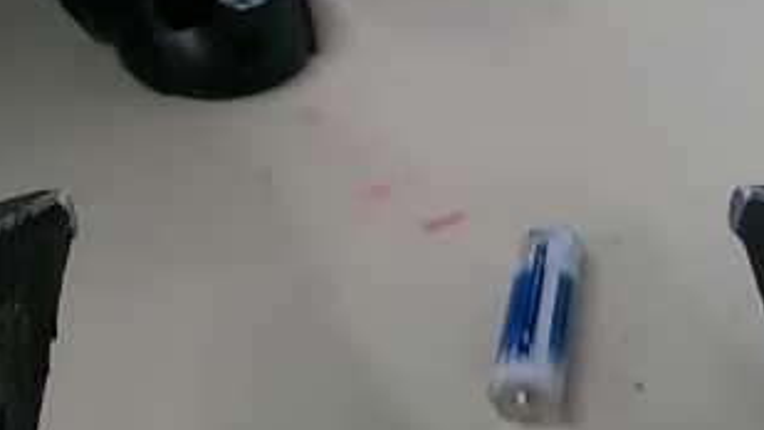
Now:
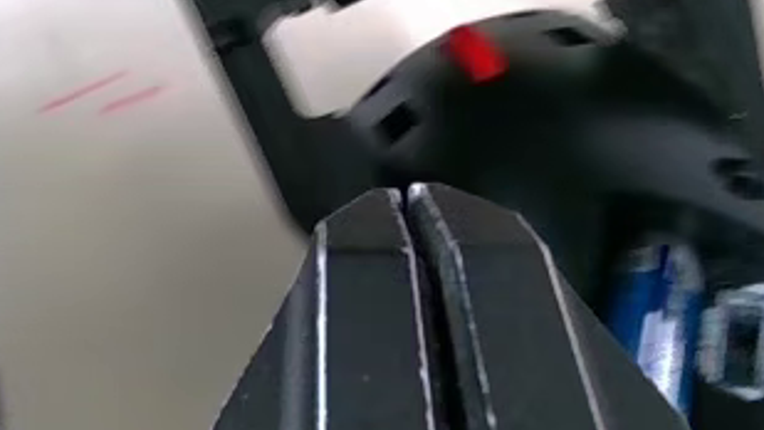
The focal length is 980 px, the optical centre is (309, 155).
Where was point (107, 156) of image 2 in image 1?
out of view
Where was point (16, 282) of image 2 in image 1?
out of view
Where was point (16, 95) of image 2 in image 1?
out of view
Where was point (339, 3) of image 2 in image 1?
out of view
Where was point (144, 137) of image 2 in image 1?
out of view
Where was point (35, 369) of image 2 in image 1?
out of view
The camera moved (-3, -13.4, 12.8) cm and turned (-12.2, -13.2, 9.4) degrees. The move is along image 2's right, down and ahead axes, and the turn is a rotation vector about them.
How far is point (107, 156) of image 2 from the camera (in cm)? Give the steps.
In image 1: out of view, so can't triangulate
Depth by eye ~ 22.4 cm
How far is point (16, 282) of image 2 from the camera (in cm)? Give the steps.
In image 1: out of view, so can't triangulate
Depth by eye ~ 20.8 cm
